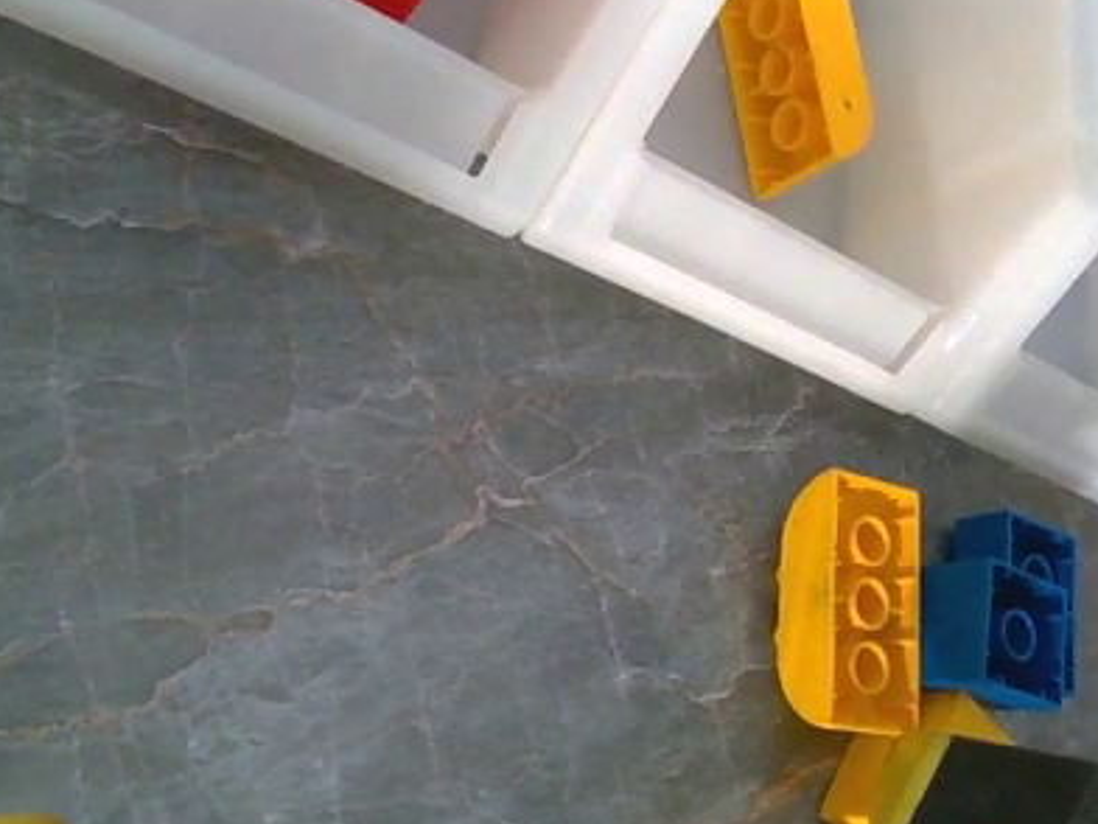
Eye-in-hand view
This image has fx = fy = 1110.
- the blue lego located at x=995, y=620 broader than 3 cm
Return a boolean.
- True
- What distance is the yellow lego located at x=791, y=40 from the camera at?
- 29.7 cm.
